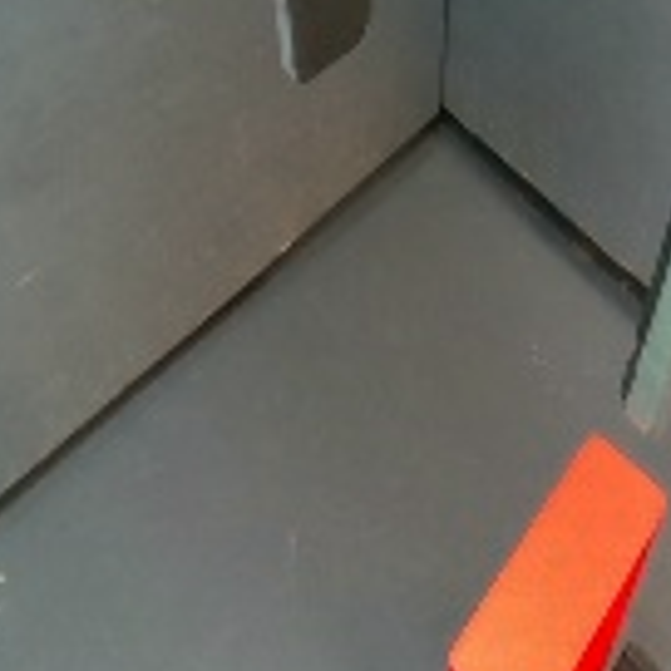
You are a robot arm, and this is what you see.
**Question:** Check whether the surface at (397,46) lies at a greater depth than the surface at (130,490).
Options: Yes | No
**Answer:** Yes

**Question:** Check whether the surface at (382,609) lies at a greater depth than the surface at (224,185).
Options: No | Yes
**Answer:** No

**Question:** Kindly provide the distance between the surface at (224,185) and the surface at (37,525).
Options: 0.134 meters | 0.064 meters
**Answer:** 0.134 meters

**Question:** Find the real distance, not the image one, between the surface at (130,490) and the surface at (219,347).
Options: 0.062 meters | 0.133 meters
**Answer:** 0.062 meters

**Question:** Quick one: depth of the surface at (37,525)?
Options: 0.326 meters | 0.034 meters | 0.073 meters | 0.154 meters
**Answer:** 0.326 meters

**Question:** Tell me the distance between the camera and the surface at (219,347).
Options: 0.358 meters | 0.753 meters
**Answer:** 0.358 meters

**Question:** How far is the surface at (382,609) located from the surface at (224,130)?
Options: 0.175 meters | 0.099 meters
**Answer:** 0.175 meters

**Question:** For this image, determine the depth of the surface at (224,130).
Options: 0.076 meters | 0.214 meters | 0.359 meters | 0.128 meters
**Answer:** 0.359 meters

